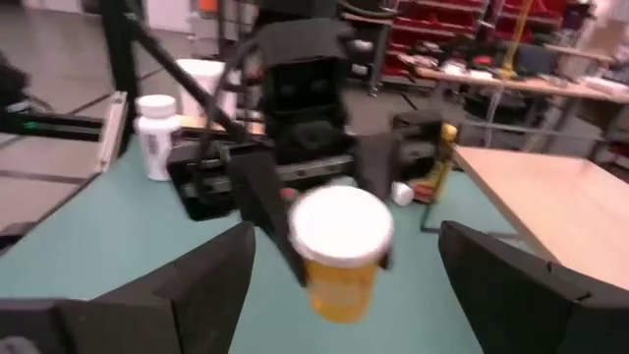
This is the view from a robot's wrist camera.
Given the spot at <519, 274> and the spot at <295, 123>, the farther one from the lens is the spot at <295, 123>.
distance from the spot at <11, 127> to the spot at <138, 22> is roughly 0.340 metres
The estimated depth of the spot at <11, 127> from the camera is 0.602 metres.
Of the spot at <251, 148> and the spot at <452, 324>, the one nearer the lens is the spot at <251, 148>.
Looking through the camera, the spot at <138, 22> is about 0.517 metres away.
